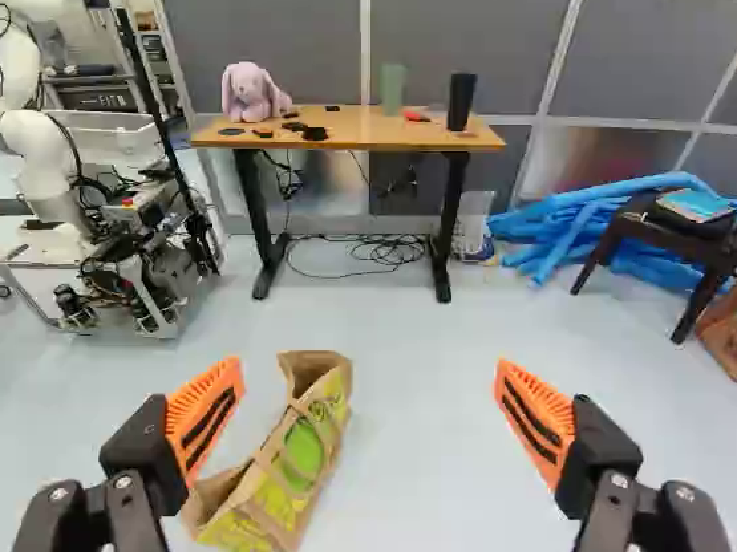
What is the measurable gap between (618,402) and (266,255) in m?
1.460

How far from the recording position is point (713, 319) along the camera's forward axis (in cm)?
115.1

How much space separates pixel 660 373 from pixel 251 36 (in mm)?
1947

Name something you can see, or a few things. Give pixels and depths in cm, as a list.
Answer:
- black cup (460, 100): 107.8 cm
- plush rabbit (251, 92): 108.0 cm
- table (364, 133): 109.3 cm
- green cup (393, 89): 125.6 cm

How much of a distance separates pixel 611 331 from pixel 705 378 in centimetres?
31.7

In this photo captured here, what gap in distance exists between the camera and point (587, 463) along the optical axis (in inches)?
3.29

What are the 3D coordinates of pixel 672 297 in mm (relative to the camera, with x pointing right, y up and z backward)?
(1352, -98, -1388)

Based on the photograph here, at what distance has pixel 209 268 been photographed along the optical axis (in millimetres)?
1423

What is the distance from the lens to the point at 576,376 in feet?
3.589

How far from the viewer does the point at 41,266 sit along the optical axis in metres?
0.927

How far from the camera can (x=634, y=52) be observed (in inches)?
51.95

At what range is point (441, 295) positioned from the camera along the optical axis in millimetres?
1397

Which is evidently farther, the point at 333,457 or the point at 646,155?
the point at 646,155

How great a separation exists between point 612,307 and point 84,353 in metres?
2.154

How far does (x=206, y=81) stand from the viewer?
52.48 inches

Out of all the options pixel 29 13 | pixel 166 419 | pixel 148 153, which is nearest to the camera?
pixel 166 419

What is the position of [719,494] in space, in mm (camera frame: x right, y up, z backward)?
(956, -593, -781)
